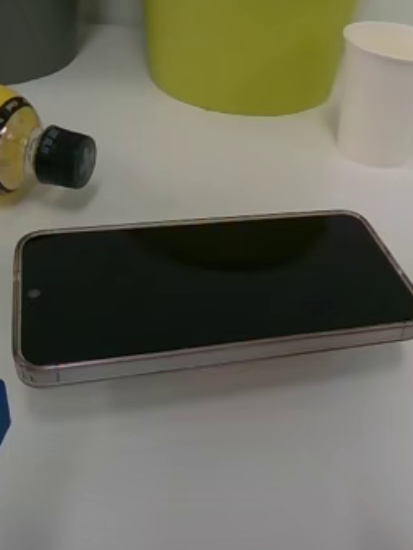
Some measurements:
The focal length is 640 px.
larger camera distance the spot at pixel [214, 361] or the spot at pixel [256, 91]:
the spot at pixel [256, 91]
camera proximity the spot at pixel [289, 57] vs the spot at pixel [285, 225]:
the spot at pixel [285, 225]
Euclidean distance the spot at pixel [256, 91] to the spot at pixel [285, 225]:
19.7 centimetres
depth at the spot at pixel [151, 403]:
26.3 centimetres
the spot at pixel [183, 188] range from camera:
38.7 centimetres
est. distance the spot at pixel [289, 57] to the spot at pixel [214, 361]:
28.6 centimetres
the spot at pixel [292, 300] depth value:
25.9 centimetres
